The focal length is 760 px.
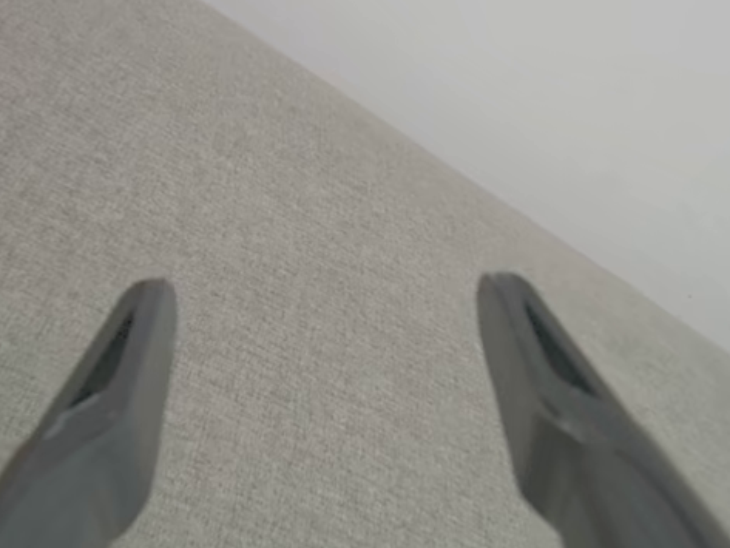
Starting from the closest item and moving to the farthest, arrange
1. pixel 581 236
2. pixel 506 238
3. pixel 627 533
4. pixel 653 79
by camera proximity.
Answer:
pixel 627 533 < pixel 506 238 < pixel 653 79 < pixel 581 236

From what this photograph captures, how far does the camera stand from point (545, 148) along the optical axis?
660 mm

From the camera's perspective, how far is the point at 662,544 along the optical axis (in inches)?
2.64

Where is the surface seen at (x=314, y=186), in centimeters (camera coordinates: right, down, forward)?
(-2.2, -3.8, 32.3)

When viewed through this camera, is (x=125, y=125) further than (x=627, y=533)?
Yes

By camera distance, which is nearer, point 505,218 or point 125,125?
point 125,125

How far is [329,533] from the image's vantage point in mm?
227

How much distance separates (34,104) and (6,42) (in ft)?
0.11

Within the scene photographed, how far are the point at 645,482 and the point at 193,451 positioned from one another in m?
0.17

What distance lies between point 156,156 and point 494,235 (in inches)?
7.09

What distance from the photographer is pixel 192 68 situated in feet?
1.08

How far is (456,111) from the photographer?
0.63 m

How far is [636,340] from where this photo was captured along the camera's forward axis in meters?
0.40

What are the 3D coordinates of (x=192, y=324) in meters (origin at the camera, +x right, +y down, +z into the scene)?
(-0.055, 0.016, 0.241)

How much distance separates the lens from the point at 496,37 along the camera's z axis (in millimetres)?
583

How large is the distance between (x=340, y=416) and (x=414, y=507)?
0.117 ft

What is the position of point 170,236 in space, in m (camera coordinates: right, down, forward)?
(-0.067, -0.013, 0.258)

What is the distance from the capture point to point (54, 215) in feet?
0.77

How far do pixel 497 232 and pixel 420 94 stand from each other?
0.854 feet

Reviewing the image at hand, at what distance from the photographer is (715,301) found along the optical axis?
2.607 feet

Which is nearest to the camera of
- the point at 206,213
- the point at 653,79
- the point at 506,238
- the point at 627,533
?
the point at 627,533

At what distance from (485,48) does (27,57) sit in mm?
398

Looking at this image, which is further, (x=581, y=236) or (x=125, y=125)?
(x=581, y=236)
